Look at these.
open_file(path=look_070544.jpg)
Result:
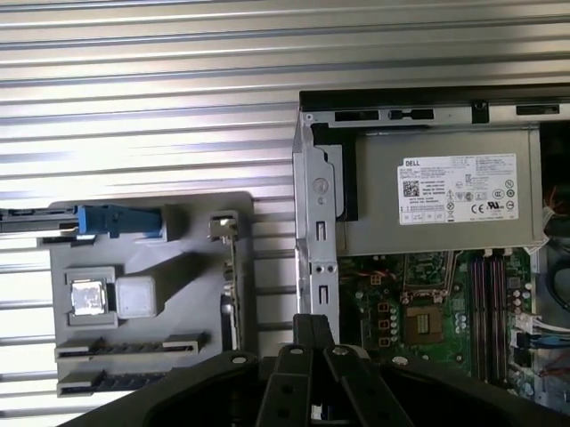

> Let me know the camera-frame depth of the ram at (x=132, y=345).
About 36.9 cm.
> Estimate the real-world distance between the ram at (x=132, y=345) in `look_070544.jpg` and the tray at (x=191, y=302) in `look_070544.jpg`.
Close to 7.8 cm.
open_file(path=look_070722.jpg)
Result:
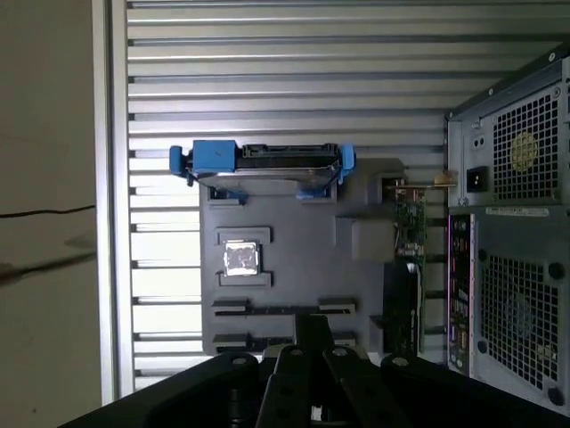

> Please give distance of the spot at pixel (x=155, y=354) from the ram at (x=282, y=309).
Estimated: 15.0 cm.
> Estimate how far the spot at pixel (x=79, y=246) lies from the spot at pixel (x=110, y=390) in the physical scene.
About 95.9 cm.
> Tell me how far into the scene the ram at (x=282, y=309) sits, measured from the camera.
It's roughly 37.0 cm from the lens.
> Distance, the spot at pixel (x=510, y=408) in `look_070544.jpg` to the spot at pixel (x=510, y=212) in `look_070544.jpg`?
Roughly 17.6 cm.
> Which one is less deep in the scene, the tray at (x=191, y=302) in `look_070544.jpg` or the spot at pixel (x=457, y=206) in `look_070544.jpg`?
That's the spot at pixel (x=457, y=206) in `look_070544.jpg`.
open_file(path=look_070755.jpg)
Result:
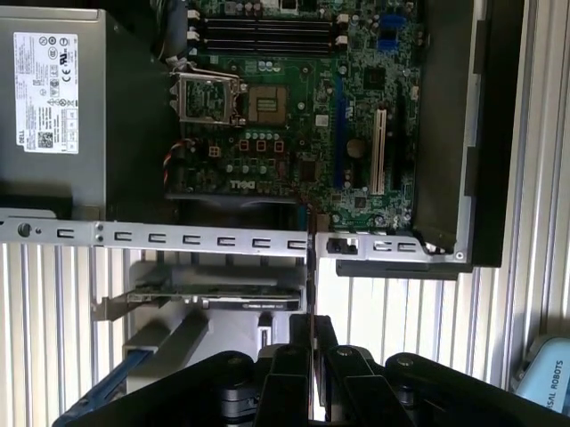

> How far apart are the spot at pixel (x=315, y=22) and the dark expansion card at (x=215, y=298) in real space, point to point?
It's about 29.0 cm.
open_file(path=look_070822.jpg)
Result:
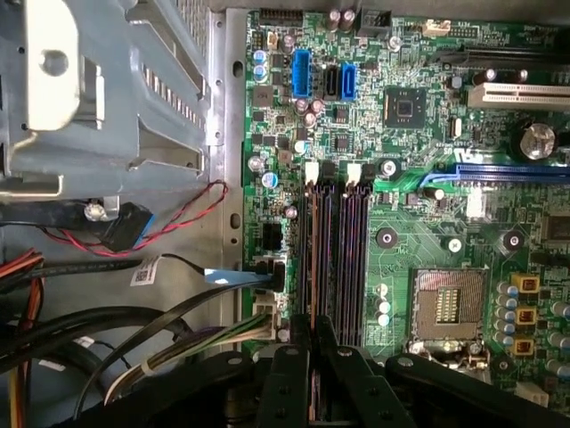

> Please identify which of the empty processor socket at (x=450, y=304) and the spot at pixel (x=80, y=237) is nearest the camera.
The spot at pixel (x=80, y=237), it seems.
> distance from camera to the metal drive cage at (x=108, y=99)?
The camera is 6.7 cm from the metal drive cage at (x=108, y=99).
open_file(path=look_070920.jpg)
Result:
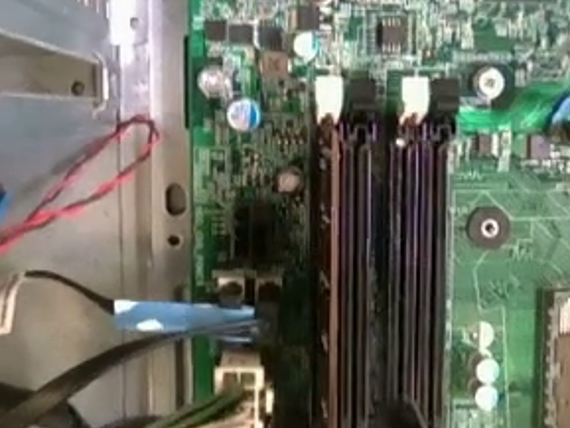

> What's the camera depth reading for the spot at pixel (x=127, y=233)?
That's 21.9 cm.
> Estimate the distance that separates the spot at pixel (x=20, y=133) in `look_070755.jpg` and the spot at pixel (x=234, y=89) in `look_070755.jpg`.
Somewhere around 19.5 cm.
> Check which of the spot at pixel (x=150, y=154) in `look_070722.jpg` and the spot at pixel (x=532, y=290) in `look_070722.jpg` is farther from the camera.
The spot at pixel (x=150, y=154) in `look_070722.jpg` is the farther one.
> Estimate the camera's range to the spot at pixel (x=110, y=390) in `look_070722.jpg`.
That's 38.1 cm.
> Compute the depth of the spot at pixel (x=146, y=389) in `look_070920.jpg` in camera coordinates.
About 22.3 cm.
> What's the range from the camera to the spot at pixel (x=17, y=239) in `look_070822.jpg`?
It's roughly 19.8 cm from the lens.
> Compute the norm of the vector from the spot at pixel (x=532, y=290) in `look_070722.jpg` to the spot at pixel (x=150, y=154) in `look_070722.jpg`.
About 36.7 cm apart.
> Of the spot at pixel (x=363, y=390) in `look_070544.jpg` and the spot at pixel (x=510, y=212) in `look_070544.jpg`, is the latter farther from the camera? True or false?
True
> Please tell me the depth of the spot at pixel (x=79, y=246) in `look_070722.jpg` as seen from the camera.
The depth is 118.8 cm.
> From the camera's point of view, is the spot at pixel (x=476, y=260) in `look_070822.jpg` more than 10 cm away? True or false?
True
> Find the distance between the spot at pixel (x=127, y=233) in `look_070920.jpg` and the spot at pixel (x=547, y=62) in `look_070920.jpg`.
Roughly 12.4 cm in a straight line.
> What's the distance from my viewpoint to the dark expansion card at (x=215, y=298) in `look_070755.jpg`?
I'd estimate 31.8 cm.
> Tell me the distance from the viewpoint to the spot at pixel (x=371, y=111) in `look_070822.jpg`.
The spot at pixel (x=371, y=111) in `look_070822.jpg` sits about 19.0 cm away.
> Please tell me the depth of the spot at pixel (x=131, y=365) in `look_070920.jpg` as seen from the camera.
It's roughly 22.2 cm from the lens.
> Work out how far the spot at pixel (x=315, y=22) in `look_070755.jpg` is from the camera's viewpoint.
Looks like 35.5 cm.
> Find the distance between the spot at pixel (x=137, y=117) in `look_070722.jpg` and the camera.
The camera is 37.6 cm from the spot at pixel (x=137, y=117) in `look_070722.jpg`.
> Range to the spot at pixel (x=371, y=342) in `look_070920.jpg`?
20.9 cm, roughly.
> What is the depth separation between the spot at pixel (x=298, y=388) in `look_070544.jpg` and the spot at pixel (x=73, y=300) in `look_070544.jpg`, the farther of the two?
That's about 27.2 cm.
